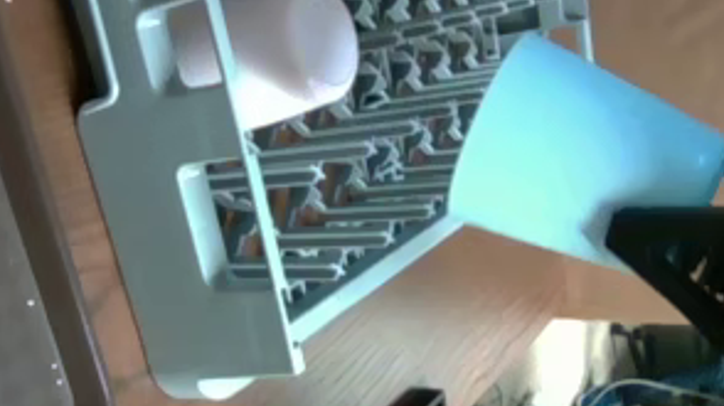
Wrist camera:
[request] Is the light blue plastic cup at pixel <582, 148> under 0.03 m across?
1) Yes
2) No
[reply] 2
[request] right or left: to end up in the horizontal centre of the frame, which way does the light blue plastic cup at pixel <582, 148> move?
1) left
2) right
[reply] 1
